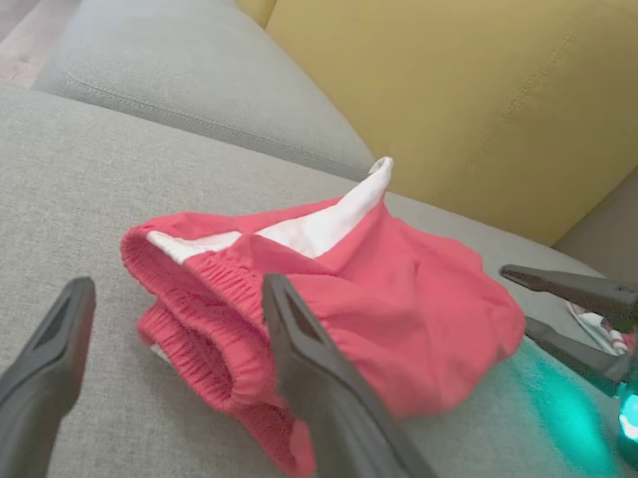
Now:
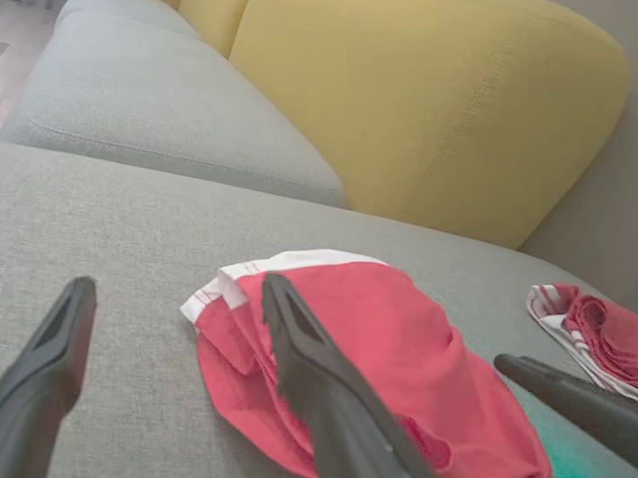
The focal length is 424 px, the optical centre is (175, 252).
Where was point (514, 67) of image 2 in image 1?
[575, 56]
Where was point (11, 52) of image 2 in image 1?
[42, 8]
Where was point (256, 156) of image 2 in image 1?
[293, 129]
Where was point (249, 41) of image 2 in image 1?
[289, 12]
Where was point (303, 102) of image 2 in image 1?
[341, 79]
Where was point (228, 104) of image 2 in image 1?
[267, 73]
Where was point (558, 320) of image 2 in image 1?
[596, 319]
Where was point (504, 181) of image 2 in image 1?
[547, 176]
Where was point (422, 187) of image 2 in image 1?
[461, 174]
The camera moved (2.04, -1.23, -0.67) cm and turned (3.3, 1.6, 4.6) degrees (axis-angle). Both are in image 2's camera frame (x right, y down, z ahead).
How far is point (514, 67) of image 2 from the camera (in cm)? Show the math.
Same point in image 1: (575, 56)
Lens distortion: too large to triangulate
Depth ≈ 55.3 cm
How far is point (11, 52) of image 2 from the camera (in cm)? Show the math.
Same point in image 1: (42, 8)
Lens distortion: small
Corrected for the turn = (42, 8) rotated by (-3.3, -1.6, -4.6) degrees = (15, 49)
Shift in x = 15 − 11 = 4 px, too small to triangulate
Depth ≈ 201.4 cm
